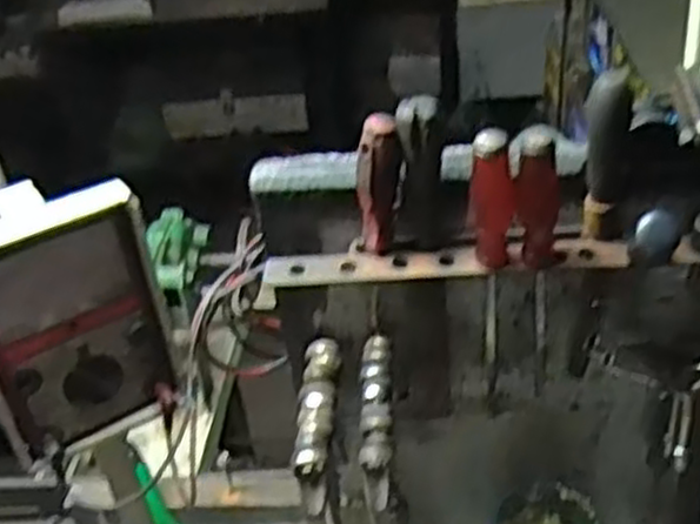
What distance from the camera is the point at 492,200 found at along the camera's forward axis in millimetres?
529

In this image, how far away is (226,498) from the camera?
31.00 inches

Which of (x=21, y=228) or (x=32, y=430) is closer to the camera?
(x=21, y=228)

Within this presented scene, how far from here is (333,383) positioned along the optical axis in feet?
2.085

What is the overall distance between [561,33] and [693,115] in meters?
1.227

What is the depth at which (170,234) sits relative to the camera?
107.6 centimetres

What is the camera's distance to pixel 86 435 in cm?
62.4

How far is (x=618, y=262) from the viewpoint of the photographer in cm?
55.6

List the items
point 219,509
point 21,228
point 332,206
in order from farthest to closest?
point 219,509
point 332,206
point 21,228

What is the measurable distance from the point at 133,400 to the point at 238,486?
199 millimetres

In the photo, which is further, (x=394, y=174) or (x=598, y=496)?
(x=598, y=496)

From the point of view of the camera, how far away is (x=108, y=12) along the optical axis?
276.2 centimetres

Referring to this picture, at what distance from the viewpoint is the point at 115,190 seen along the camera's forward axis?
1.844 feet

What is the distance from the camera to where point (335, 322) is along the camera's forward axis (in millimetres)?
643

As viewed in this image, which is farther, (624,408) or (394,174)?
(624,408)

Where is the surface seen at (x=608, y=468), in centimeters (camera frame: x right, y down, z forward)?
(21.5, 17.2, 73.1)

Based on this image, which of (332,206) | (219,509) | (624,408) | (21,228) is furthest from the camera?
(219,509)

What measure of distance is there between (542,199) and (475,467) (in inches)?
11.70

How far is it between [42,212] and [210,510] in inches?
13.96

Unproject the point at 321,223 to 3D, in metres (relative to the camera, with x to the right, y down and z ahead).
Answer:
(-0.019, -0.026, 0.596)

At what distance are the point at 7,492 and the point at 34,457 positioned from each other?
0.368 metres

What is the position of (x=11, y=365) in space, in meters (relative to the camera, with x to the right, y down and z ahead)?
(-0.217, 0.067, 0.578)

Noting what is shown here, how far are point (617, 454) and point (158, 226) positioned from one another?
0.597 meters
